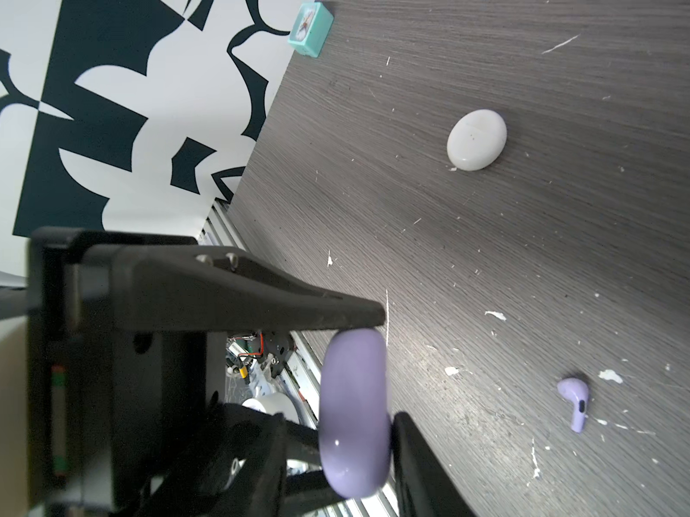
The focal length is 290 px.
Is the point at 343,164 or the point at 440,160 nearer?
the point at 440,160

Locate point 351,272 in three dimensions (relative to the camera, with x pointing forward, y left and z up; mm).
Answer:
(353, -7, -17)

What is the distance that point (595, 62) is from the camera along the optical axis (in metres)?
0.22

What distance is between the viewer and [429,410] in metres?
0.26

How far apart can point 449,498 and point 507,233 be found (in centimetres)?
22.8

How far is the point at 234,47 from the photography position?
1.746 feet

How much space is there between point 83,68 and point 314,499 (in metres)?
0.62

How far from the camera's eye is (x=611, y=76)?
0.22 metres

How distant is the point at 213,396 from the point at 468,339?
20.6 centimetres

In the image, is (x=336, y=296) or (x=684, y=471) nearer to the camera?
(x=336, y=296)

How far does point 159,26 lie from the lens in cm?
46.1

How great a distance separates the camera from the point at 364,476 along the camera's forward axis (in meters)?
0.08

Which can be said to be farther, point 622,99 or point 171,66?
point 171,66

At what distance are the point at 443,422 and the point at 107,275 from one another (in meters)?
0.27

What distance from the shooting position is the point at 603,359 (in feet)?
0.64

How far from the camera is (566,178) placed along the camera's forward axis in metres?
0.22

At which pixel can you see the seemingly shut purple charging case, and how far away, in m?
(353, 412), 0.082 m

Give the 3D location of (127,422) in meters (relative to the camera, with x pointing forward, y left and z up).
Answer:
(0.084, 0.064, -0.046)
